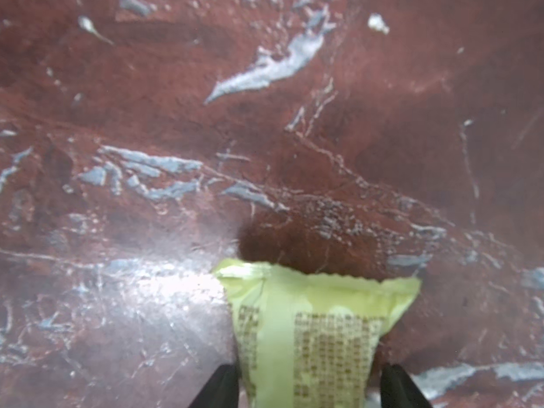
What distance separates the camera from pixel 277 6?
75mm

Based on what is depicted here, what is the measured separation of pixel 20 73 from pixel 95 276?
57mm

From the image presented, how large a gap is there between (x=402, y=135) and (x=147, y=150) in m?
0.072

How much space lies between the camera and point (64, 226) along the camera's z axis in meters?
0.098

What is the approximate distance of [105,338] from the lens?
10.5 cm

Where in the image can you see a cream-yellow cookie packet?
[318, 353]

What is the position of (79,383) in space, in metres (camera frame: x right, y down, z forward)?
(-0.066, 0.059, 0.111)

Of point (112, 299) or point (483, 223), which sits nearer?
point (483, 223)

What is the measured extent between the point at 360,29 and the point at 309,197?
0.140ft

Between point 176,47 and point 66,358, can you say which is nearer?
point 176,47

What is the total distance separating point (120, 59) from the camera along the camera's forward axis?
8.5 cm

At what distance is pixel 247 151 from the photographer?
8.5cm

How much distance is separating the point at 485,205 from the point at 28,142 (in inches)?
5.20

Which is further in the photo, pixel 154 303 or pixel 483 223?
pixel 154 303

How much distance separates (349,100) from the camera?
7.8cm

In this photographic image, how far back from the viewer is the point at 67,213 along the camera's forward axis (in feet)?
0.317

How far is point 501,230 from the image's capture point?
7.9 centimetres

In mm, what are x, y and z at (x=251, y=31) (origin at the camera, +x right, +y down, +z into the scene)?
(-5, -41, 78)
